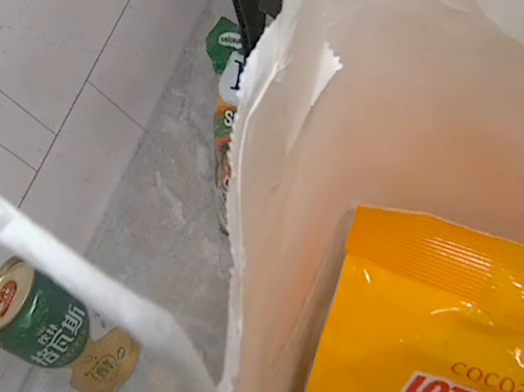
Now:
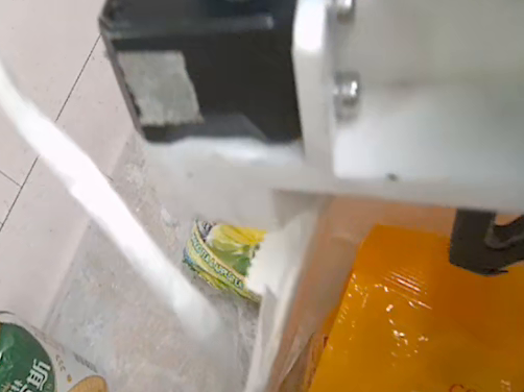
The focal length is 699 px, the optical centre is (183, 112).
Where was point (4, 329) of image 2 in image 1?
[40, 274]
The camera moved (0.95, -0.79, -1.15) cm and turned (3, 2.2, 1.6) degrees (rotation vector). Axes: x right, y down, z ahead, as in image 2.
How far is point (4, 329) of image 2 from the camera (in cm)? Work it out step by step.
In image 1: (40, 274)
Lens distortion: small, but non-square pixels can throw off triangulation
Estimated depth ≈ 49.6 cm
